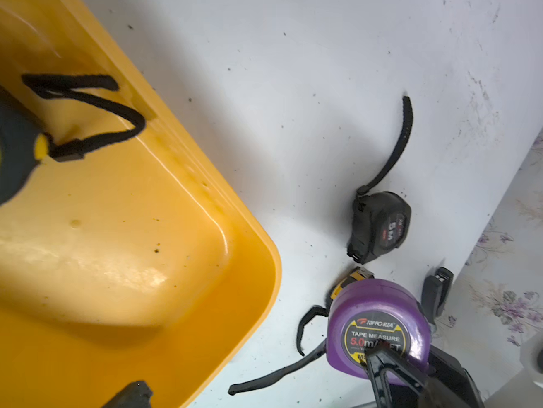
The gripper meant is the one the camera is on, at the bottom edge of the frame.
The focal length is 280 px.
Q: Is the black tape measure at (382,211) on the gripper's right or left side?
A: right
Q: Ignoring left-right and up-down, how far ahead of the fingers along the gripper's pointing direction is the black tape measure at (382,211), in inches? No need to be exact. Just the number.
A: 9
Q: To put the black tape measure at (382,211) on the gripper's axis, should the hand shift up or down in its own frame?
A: down
